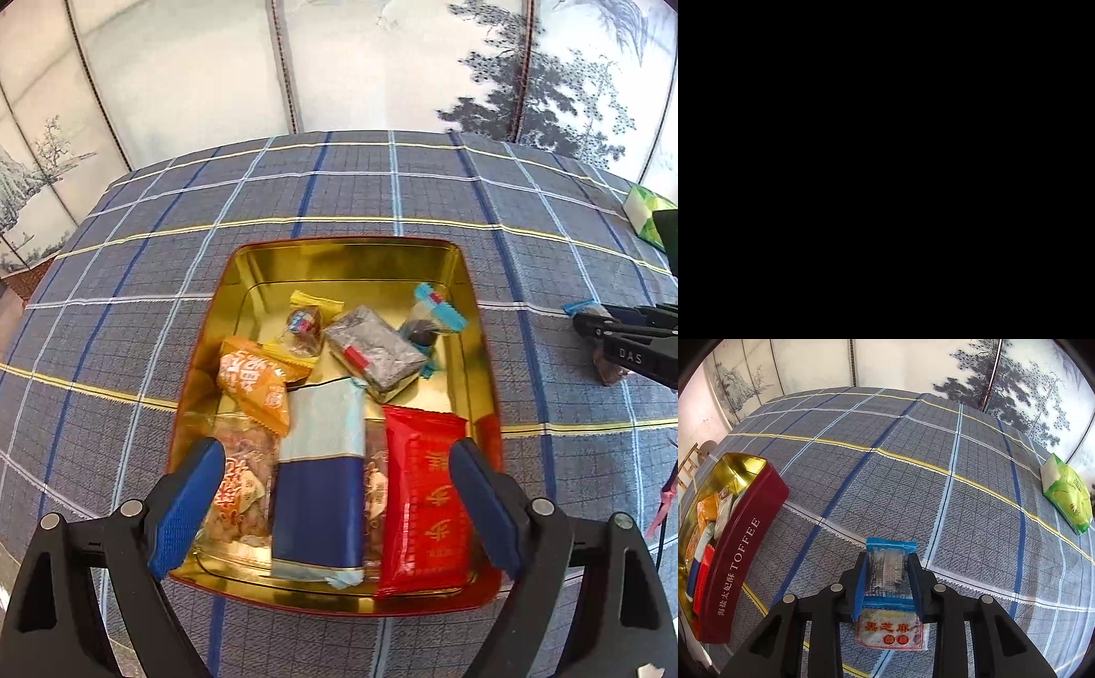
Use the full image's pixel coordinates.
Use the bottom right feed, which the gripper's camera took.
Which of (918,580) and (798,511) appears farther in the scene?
(798,511)

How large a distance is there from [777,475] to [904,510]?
13.8cm

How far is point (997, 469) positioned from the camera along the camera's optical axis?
18.5 centimetres

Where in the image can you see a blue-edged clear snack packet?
(887,563)

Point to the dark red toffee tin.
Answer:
[743,540]

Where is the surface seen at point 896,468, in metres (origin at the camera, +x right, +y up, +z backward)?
(0.011, 0.053, -0.177)

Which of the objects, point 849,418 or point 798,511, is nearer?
point 798,511

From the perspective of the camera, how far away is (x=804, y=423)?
24.7 cm

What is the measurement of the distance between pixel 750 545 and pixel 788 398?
21.80 inches

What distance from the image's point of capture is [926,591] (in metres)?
0.078

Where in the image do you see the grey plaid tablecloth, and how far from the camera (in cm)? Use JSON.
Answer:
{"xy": [939, 484], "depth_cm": 16.5}

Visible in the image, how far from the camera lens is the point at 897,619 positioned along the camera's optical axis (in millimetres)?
86

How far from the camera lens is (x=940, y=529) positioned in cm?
14.1

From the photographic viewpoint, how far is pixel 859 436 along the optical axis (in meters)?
0.210

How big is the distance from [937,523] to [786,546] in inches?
5.80

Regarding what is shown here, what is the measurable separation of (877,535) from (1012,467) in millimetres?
233

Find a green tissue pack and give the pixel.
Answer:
[1066,496]

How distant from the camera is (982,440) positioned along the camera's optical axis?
219 millimetres

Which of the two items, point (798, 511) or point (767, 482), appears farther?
point (798, 511)

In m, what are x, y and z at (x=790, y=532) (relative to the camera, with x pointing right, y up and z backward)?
(-0.097, -0.016, -0.139)

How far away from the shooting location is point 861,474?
0.562ft
